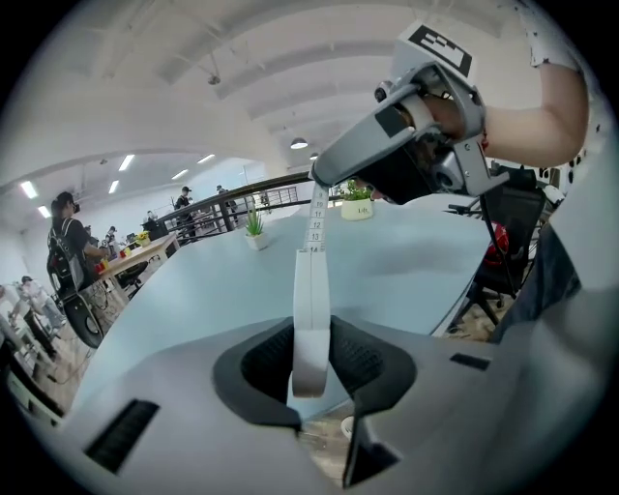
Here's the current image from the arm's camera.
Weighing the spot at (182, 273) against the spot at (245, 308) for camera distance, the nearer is the spot at (245, 308).
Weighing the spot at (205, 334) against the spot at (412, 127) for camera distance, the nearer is the spot at (412, 127).
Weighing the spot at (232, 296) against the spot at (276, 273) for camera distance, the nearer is the spot at (232, 296).
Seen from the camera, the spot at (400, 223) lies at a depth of 444 millimeters.
